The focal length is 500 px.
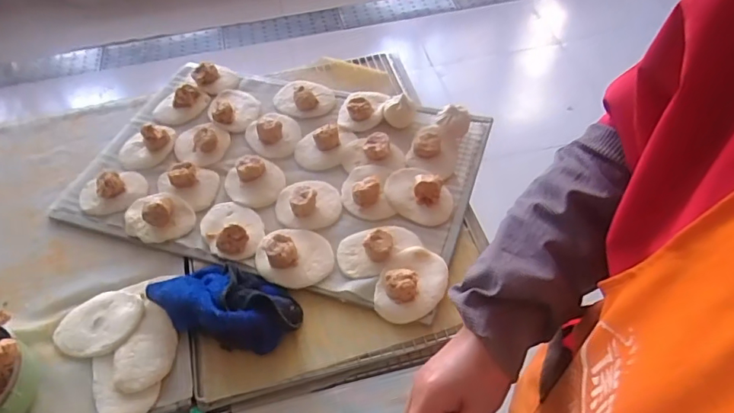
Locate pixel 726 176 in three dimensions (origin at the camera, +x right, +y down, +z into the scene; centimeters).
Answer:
(17.8, -1.5, 24.9)

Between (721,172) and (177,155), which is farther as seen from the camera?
(177,155)

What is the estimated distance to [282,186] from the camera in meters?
0.788

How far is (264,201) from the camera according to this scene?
30.04 inches

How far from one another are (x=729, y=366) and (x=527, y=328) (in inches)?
7.57

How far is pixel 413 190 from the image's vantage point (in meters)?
0.737

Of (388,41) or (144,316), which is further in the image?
(388,41)

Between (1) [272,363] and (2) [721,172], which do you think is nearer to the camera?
(2) [721,172]

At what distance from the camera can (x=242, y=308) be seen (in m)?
0.604

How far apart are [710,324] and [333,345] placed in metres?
0.441

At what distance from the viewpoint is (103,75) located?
2382 mm

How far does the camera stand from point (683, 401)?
24.3 cm

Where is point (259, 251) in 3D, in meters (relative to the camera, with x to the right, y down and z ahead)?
(-0.147, 0.062, 0.686)

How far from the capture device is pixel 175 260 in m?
0.719

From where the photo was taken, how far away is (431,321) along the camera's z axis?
2.050 feet

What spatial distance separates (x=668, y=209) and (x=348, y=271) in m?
0.440

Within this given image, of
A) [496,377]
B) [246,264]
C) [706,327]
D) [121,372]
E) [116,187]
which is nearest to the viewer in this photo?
[706,327]

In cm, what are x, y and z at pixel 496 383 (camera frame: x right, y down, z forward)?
(10.4, 14.2, 40.4)

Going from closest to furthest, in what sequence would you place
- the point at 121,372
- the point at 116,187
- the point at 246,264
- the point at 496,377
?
the point at 496,377
the point at 121,372
the point at 246,264
the point at 116,187

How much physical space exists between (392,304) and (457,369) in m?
0.231

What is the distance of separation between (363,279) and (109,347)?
1.064 feet

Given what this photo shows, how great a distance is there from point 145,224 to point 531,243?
55.9cm

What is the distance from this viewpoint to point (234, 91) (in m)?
0.928
